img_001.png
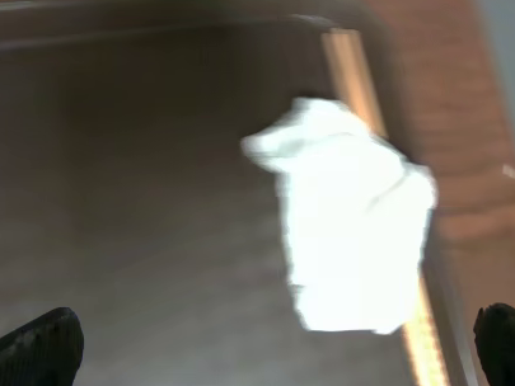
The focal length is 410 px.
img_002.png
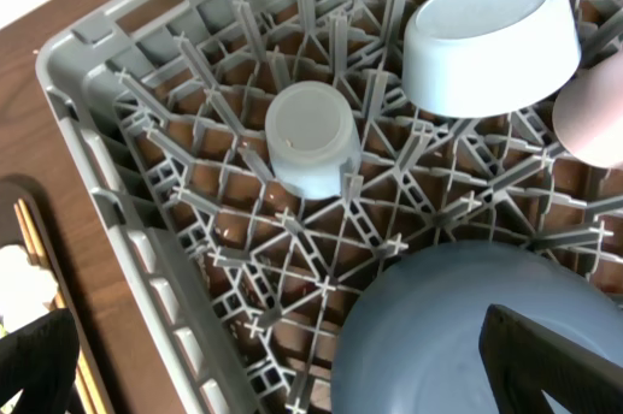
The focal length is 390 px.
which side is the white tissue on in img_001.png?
right
